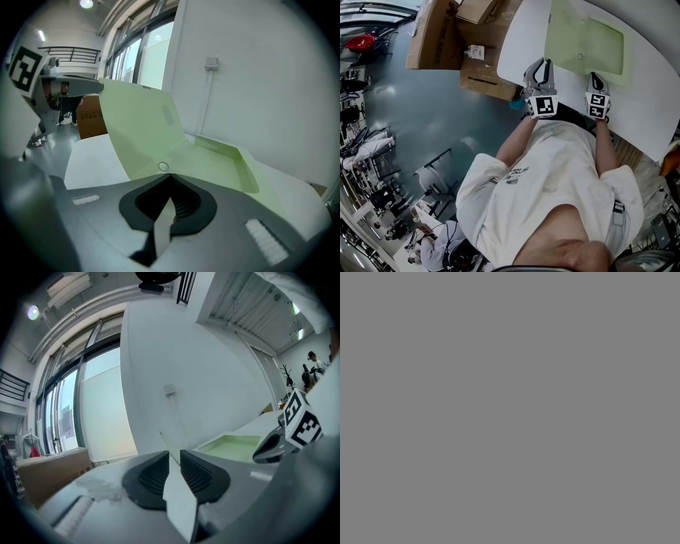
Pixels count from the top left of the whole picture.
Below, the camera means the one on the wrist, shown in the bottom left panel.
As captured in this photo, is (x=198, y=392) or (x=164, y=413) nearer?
(x=164, y=413)

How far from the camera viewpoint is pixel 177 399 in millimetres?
636

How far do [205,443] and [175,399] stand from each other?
0.385 meters

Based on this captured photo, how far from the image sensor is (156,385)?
634 millimetres

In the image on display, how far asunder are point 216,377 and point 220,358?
0.317m

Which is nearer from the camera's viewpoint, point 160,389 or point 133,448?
point 160,389

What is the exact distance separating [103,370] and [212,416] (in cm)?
156.0

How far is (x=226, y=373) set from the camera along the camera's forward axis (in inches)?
29.52

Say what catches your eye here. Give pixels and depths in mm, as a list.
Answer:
- folder [234, 447]: 341 mm

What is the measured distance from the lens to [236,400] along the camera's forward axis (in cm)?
70.7

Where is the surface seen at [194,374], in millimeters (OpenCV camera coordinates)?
(204, -330, 693)

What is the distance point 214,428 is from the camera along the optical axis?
627 millimetres

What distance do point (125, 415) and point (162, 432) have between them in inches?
22.00

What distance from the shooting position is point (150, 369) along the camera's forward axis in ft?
2.131

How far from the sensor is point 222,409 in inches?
26.26

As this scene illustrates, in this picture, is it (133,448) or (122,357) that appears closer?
(122,357)

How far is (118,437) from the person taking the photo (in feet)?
2.676

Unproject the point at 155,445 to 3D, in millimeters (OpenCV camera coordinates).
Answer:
(-123, 259, 553)
